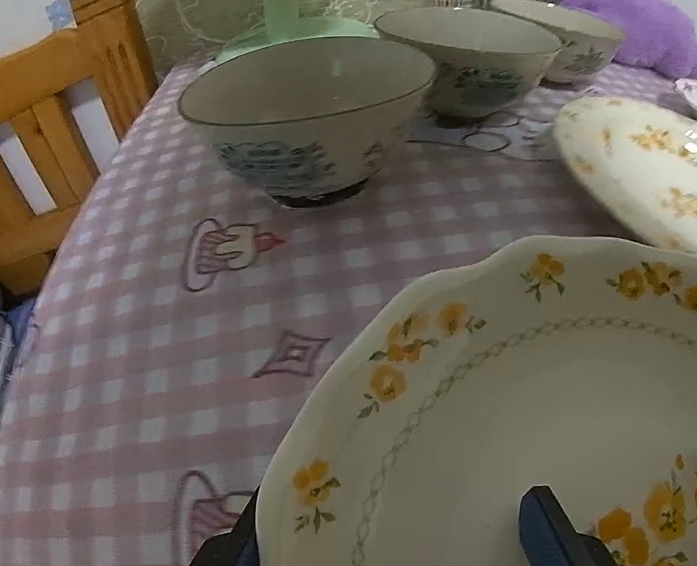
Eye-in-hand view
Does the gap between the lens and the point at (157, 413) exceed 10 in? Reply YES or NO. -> NO.
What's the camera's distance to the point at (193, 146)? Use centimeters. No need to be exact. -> It's roughly 31 cm from the lens.
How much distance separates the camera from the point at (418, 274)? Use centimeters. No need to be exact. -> Maybe 20 cm.
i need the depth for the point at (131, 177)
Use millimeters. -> Around 293 mm.
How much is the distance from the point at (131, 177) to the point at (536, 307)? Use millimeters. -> My estimate is 285 mm.
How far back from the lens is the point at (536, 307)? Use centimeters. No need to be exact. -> Maybe 13 cm.
